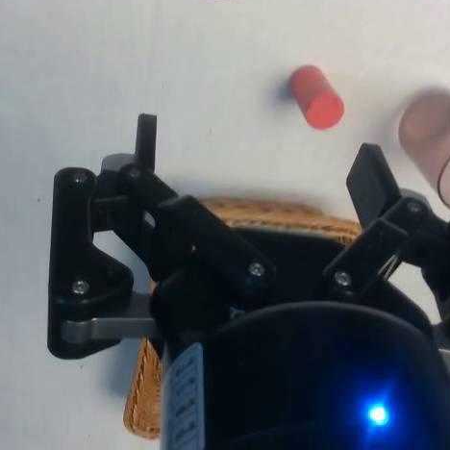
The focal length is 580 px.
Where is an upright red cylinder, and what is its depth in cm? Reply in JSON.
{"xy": [314, 96], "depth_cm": 43.4}
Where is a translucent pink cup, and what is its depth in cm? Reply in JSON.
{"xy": [437, 133], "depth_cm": 47.1}
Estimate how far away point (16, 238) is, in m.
0.56
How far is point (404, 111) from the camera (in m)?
0.51
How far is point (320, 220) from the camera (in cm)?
49.6
